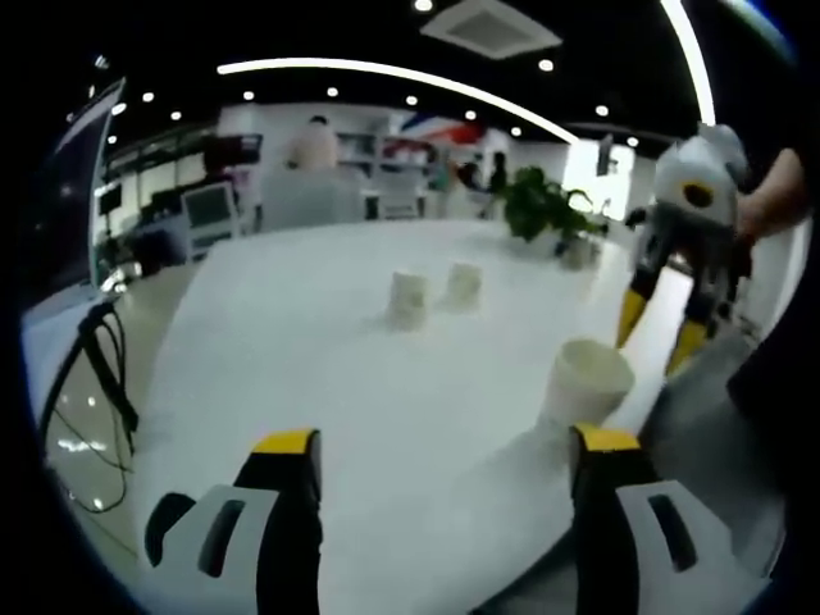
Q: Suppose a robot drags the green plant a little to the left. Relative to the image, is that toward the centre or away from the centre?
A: toward the centre
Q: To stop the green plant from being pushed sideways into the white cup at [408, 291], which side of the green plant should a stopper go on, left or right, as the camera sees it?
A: left
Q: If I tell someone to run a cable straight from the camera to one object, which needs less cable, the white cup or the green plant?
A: the white cup
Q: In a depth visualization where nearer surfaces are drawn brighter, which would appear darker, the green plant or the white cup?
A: the green plant
